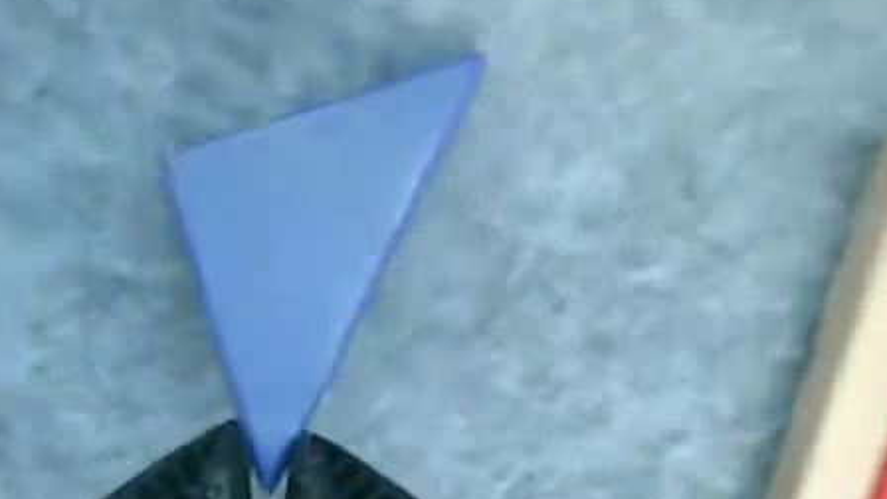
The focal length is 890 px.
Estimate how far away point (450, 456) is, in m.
0.142
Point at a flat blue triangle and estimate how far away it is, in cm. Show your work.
Pixel: (309, 220)
Edges: (167, 168), (379, 275)
Size in the image = √((379 - 167)² + (275 - 168)²) = 237 px
Actual size ≈ 3.3 cm
Distance = focal length × actual size / size in the image = 890 × 3.3 / 237 = 12.4 cm
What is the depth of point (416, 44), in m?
0.129
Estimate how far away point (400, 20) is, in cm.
12.8
